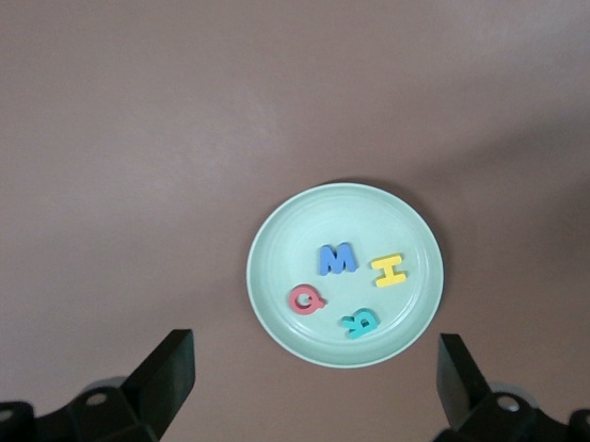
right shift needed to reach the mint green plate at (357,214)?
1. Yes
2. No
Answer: 1
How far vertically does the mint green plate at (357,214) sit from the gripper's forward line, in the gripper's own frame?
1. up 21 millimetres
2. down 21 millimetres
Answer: 1
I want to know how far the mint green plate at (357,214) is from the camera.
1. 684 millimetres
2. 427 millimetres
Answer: 2
